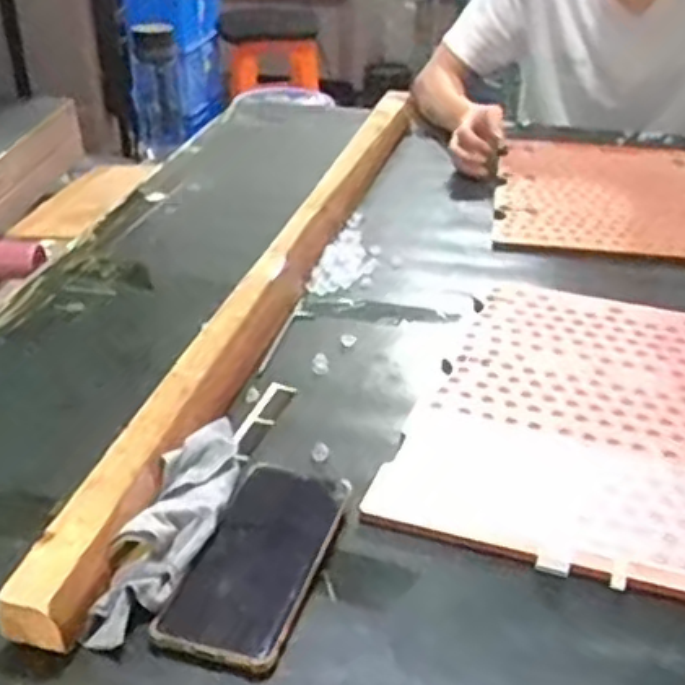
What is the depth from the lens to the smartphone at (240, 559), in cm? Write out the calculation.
Opposite edges: (293, 471), (203, 662)
True span parallel to the image plane: about 13.7 cm
Apparent span = sqrt((293 - 203)^2 + (662 - 471)^2) = 211 px
Focal length: about 910 px
Depth = focal length * true span / apparent span = 910 * 13.7 / 211 = 59.1 cm
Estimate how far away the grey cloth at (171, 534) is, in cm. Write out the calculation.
Opposite edges: (230, 420), (94, 651)
True span parallel to the image plane: about 17.8 cm
Apparent span = sqrt((230 - 94)^2 + (651 - 420)^2) = 268 px
Depth = focal length * true span / apparent span = 910 * 17.8 / 268 = 60.4 cm
